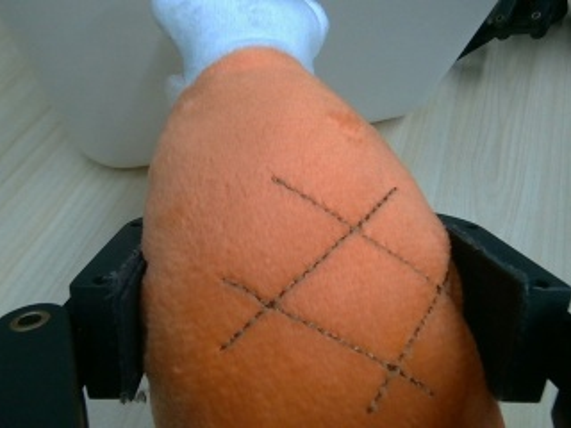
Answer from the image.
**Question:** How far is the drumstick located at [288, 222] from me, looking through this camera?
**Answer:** 6.8 centimetres.

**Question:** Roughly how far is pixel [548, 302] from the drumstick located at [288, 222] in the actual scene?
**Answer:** 4.6 centimetres.

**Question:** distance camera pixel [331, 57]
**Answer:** 20.5 centimetres.

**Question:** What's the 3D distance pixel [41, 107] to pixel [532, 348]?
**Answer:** 29.1 centimetres.

